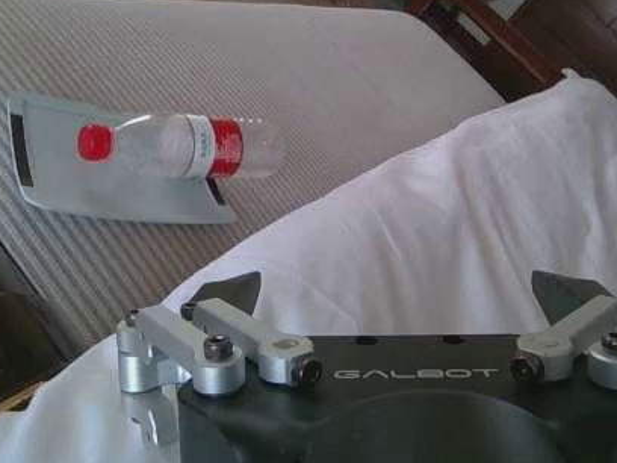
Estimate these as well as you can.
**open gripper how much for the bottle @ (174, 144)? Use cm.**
about 6.1 centimetres

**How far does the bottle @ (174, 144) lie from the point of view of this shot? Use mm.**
about 556 millimetres

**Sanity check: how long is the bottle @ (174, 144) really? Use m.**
about 0.211 metres

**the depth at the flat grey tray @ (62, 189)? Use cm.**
about 49.0 centimetres

